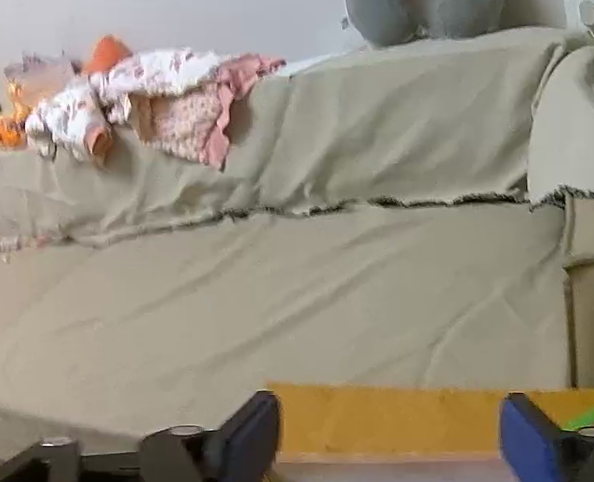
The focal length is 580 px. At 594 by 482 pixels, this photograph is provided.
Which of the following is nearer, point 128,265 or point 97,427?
point 97,427

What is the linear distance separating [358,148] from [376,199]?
0.101 m

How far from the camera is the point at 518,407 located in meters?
0.108

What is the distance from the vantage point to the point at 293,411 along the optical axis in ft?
1.683

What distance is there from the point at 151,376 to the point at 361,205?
50.3 centimetres

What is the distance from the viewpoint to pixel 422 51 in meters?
0.992

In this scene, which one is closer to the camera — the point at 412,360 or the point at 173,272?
the point at 412,360

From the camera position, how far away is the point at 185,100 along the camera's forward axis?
1.166 metres

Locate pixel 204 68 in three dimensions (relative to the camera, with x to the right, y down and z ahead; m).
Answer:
(-0.192, -0.344, 1.128)

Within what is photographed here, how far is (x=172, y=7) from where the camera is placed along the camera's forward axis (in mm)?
1338

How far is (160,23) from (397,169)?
755 mm

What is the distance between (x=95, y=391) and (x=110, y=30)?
1.036m

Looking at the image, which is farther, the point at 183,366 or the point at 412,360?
the point at 183,366

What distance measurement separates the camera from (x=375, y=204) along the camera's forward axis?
1070mm

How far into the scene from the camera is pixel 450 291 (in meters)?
0.730

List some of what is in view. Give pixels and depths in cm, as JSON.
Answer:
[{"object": "box", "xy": [380, 477], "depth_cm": 33.9}]

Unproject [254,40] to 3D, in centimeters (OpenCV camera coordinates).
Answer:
(-10.8, -46.1, 129.2)

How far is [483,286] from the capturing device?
72.1 cm
